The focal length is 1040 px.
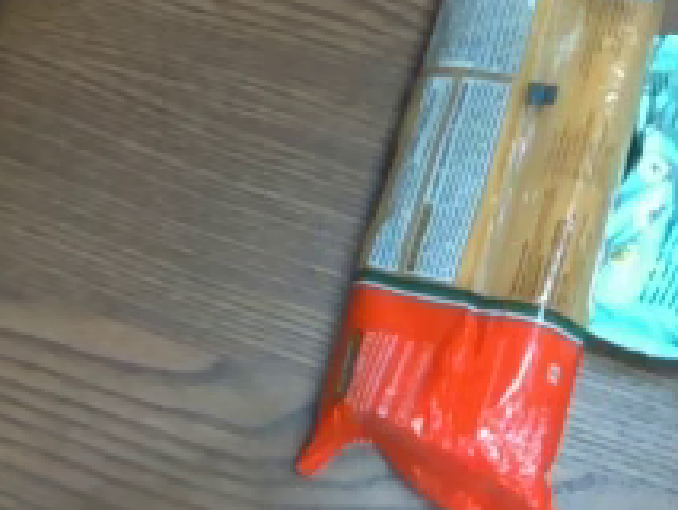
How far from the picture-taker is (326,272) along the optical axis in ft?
1.25

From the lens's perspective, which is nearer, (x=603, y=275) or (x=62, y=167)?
(x=603, y=275)

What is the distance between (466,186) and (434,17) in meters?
0.09

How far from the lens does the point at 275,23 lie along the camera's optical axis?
1.326 feet

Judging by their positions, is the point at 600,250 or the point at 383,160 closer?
the point at 600,250

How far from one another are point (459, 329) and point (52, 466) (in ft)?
0.49

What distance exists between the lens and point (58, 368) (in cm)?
37.0

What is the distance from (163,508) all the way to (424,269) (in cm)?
12.2

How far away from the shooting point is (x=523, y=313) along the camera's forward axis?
0.33m

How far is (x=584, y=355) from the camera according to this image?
37.3cm

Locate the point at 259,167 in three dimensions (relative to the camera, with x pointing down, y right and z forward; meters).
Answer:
(-0.033, -0.031, 0.389)

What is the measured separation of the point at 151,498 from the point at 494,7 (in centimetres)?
21.0

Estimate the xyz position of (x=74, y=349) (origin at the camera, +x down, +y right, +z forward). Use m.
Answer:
(0.034, -0.096, 0.372)

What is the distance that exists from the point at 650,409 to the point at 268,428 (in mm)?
133

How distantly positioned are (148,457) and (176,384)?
0.03 meters

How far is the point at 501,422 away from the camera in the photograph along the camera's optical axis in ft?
1.06

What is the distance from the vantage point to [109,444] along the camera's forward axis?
0.36m

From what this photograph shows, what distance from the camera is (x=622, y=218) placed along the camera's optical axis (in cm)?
36.4

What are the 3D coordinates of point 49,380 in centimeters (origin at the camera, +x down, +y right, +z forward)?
(4.5, -10.5, 36.9)

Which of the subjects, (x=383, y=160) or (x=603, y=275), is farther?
(x=383, y=160)

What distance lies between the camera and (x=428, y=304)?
0.34m
